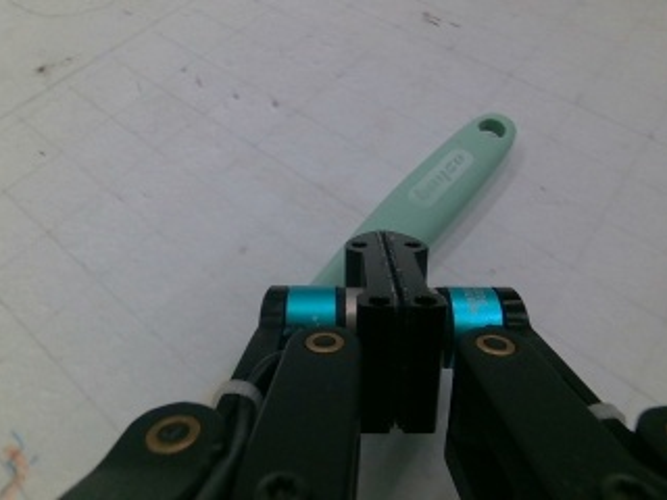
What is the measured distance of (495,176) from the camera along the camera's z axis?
0.435 feet

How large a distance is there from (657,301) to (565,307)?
2.3cm

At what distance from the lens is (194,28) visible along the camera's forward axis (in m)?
0.176

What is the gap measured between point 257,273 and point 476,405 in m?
0.070

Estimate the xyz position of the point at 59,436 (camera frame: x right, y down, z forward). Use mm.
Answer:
(-59, 40, 98)

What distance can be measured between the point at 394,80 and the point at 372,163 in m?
0.040

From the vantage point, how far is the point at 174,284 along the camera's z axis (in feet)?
0.383

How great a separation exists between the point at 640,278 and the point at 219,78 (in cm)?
14.4

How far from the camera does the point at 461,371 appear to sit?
6.6 centimetres

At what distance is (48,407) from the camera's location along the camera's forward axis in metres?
0.101

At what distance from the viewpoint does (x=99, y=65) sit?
6.53 inches

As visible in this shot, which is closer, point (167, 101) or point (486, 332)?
point (486, 332)

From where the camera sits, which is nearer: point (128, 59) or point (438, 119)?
point (438, 119)

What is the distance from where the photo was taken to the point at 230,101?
15.3cm

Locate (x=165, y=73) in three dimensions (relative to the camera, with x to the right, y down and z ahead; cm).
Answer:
(-6.0, -6.3, 16.2)

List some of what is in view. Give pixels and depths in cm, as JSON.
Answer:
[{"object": "mint-green handle", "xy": [436, 182], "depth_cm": 12.0}]

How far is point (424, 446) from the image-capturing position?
0.305ft
